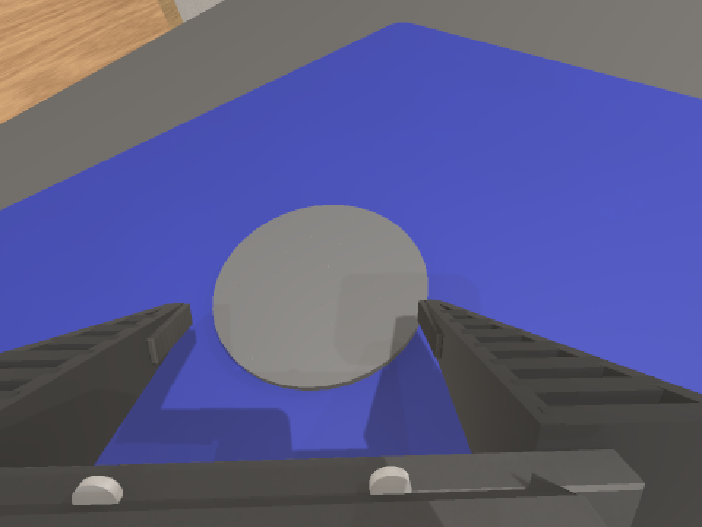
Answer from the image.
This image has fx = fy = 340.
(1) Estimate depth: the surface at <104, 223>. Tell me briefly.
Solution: Around 6.9 inches.
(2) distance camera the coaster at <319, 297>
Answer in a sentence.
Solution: I'd estimate 5.2 inches.
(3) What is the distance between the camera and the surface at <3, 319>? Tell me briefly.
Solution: Looks like 5.6 inches.
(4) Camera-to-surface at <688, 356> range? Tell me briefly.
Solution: Somewhere near 4.3 inches.
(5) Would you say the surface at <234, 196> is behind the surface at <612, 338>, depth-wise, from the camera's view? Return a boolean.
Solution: true
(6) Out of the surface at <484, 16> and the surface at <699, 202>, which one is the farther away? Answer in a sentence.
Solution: My answer is the surface at <484, 16>.
